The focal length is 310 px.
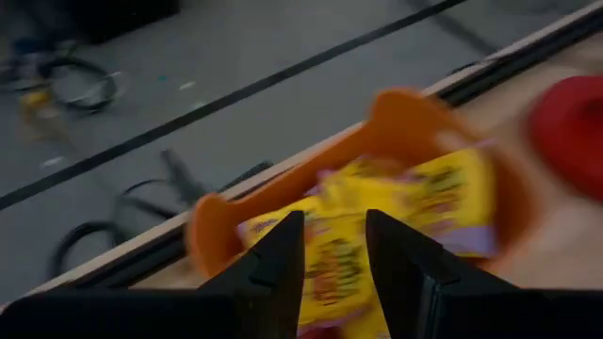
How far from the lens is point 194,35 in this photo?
1838 millimetres

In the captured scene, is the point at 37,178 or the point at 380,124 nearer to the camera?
the point at 380,124

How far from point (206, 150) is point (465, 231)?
1.308 metres

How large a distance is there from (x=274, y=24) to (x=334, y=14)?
0.371 meters

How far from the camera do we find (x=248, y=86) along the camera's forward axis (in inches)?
61.99

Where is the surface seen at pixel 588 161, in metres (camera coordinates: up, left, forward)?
(0.009, -0.243, 0.258)

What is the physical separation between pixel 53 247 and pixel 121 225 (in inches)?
10.65

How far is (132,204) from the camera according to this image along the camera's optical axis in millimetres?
1263

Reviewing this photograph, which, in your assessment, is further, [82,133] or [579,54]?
[82,133]

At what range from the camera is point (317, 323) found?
179mm

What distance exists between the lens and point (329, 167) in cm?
26.3

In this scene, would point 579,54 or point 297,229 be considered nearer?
point 297,229

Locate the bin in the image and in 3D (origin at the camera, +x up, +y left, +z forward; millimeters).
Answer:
(212, 231), at (-40, 62, 206)

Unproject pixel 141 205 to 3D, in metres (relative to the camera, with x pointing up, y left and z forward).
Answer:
(-0.140, 0.671, 1.259)

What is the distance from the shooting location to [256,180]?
0.295 m

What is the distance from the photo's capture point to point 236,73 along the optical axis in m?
1.628

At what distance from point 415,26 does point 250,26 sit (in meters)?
0.968

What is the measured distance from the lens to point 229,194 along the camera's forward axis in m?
0.289

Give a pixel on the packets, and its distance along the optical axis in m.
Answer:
(340, 257), 0.183 m
